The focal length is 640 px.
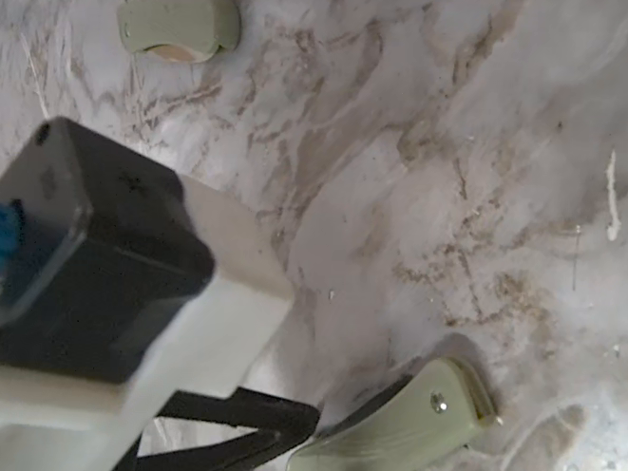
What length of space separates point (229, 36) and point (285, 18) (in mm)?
32

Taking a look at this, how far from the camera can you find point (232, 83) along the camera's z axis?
0.26 metres

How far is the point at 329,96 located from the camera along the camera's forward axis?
8.31 inches

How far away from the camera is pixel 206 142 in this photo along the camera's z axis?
0.932ft

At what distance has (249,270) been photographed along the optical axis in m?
0.12

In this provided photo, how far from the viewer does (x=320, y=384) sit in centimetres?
22.8

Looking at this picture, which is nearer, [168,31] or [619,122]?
[619,122]

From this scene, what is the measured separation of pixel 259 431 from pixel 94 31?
0.798 ft

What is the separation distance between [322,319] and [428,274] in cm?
5.5

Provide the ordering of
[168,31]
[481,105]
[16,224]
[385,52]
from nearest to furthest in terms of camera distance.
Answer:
[16,224] → [481,105] → [385,52] → [168,31]

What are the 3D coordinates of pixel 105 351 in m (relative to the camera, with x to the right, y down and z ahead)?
(-0.033, 0.018, 0.120)

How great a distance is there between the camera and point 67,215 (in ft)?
0.36

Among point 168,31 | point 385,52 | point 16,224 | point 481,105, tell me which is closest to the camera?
point 16,224

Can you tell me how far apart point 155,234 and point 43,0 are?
1.275ft

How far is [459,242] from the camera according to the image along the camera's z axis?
168 mm

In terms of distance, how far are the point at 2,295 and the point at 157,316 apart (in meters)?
0.02

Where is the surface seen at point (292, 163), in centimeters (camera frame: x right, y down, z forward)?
(-0.5, -2.4, 23.1)

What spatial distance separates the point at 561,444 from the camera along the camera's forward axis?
145 millimetres

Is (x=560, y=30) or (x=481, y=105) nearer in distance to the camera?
(x=560, y=30)

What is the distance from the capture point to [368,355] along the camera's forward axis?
0.20m

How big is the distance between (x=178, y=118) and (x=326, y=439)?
0.508 ft

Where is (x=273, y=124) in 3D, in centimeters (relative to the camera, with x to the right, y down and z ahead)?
(-1.2, -3.7, 24.0)

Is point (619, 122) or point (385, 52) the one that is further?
point (385, 52)
